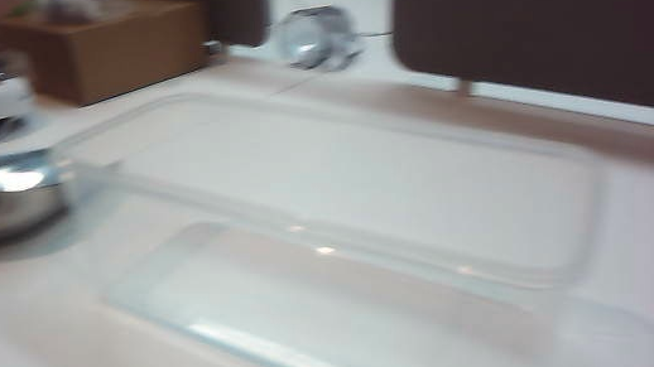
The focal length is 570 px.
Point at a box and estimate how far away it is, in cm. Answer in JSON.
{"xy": [89, 63], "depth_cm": 71.4}
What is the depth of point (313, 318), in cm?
35.4
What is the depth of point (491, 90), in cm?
68.7
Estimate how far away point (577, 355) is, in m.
0.316
